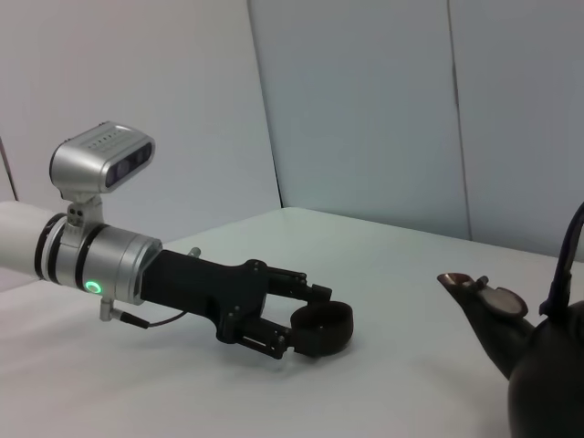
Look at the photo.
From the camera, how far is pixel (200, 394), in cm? around 40.9 cm
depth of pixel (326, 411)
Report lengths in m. around 0.362 m
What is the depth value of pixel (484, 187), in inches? around 24.3 in
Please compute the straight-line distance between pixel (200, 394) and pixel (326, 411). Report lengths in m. around 0.102 m
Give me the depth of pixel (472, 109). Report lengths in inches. around 23.6 in
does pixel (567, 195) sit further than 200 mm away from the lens yes
